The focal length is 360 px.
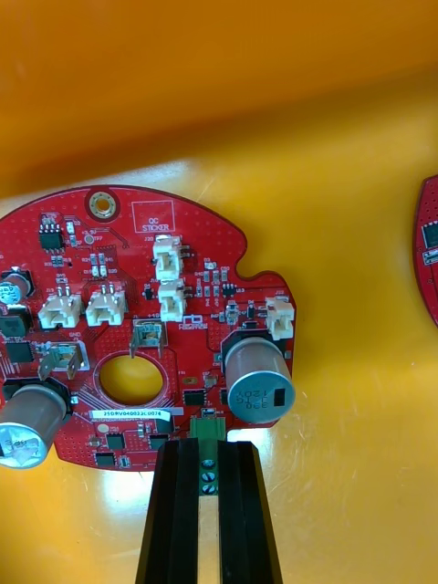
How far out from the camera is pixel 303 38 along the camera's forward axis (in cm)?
8.6

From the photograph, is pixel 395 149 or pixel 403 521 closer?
pixel 395 149

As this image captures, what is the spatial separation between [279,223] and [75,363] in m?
0.069

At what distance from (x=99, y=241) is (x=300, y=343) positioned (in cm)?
6.4

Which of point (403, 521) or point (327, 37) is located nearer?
point (327, 37)

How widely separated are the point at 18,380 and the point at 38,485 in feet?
0.152

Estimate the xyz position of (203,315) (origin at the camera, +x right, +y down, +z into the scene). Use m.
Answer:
(-0.002, 0.009, 0.099)

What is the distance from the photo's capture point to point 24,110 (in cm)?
9.0

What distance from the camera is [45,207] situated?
0.289 ft

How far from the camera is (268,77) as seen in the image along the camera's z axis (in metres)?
0.088

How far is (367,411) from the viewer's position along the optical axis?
0.372 feet

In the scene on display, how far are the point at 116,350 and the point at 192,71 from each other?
7.6 cm

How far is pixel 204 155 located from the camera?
0.093m

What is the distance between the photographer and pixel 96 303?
0.306ft

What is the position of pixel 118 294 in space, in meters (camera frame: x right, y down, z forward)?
(-0.024, 0.003, 0.095)

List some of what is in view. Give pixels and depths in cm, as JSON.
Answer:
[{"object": "round red circuit board", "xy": [136, 311], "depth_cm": 9.8}]

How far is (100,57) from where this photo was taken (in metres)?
0.087
